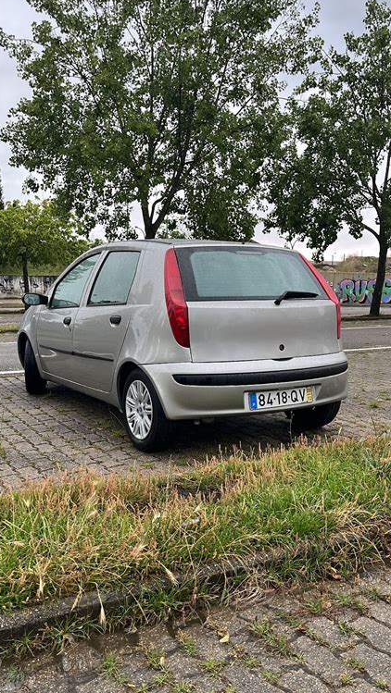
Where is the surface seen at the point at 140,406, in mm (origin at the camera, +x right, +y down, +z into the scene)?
(-403, 440, 4653)

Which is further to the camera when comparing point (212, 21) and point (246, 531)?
point (212, 21)

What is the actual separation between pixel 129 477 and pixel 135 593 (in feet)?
4.00

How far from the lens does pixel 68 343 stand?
5.84m

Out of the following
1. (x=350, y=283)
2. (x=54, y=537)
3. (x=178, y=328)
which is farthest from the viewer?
(x=350, y=283)

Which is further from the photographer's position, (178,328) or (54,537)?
(178,328)

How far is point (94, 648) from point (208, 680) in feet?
1.44

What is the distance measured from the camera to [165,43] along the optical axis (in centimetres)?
1923

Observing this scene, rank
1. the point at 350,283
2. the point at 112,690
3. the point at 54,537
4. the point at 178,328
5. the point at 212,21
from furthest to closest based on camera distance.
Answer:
the point at 350,283 → the point at 212,21 → the point at 178,328 → the point at 54,537 → the point at 112,690

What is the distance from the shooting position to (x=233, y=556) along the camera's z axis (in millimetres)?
2751

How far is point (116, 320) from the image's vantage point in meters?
4.97

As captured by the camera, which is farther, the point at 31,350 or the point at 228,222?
the point at 228,222

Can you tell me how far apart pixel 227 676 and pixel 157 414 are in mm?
2420

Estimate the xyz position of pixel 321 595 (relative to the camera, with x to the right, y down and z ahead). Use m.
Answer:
(0.53, 1.05, 2.66)

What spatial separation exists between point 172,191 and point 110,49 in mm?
4523

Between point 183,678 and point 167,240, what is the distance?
3445mm

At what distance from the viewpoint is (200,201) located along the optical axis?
2079 centimetres

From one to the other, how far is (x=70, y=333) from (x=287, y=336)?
212 cm

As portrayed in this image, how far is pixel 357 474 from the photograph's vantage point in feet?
12.1

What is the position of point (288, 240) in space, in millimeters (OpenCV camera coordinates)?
(3594, -4109, 24698)

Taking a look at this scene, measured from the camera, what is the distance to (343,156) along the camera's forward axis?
23.1 meters

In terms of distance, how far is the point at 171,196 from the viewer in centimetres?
2105

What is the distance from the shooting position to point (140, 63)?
19.6m
